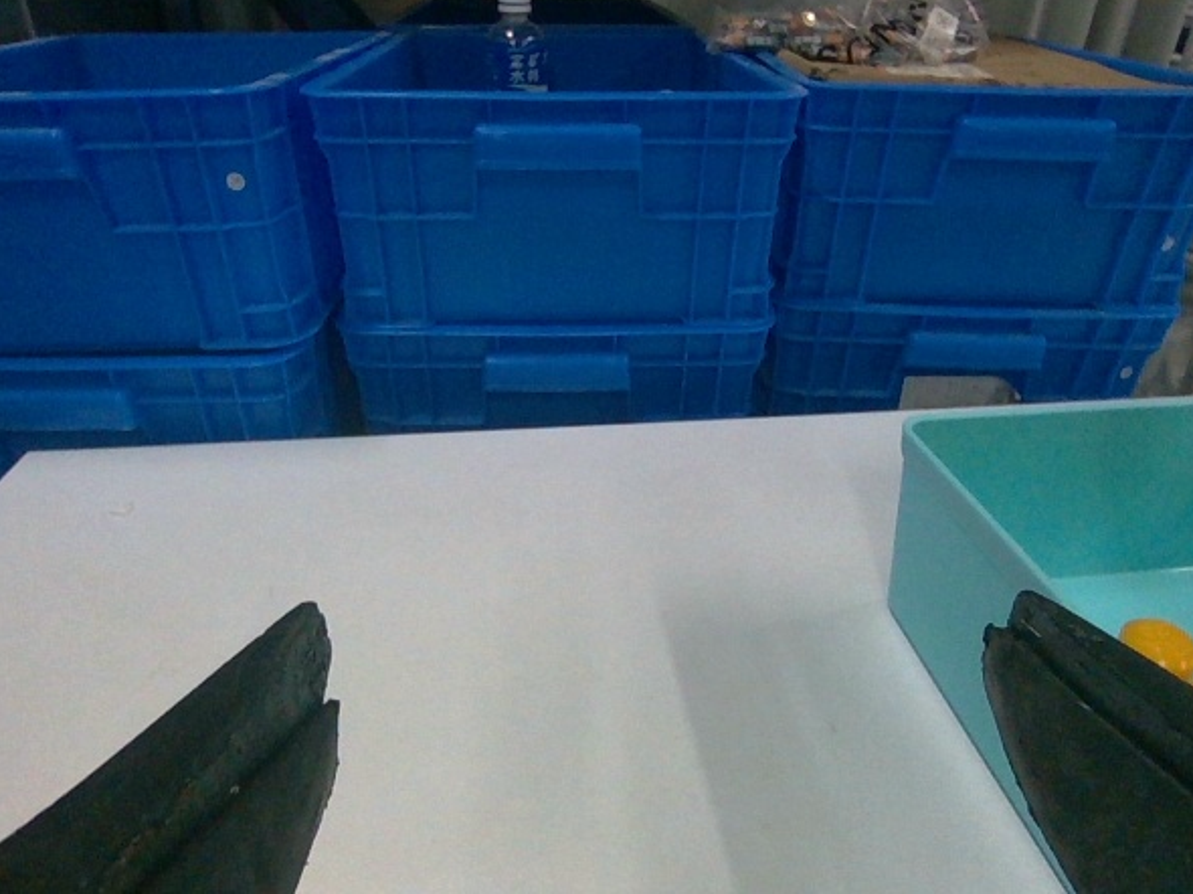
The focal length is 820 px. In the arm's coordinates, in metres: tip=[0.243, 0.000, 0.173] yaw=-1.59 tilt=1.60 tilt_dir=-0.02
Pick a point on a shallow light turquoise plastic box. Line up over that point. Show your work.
Shallow light turquoise plastic box: at (1084, 504)
Where the gripper would land: below the picture
Offset right in the picture ≈ 0.232 m
Offset up in the picture ≈ 0.253 m
Picture right, in the arm's axes = (cos(yaw), sin(yaw)) = (cos(-1.59), sin(-1.59)) = (-0.019, -1.000)
Picture up, in the arm's axes = (-sin(yaw), cos(yaw)) = (1.000, -0.019)
Move = offset right × picture right + offset up × picture up = 0.232 × (-0.019, -1.000) + 0.253 × (1.000, -0.019) = (0.249, -0.237) m
Target = tip + move = (0.243, 0.000) + (0.249, -0.237) = (0.492, -0.237) m
Distance to move = √(0.249² + (-0.237)²) = 0.344 m
Lined up already (within 0.02 m)? 0.344 ≥ 0.02, so no
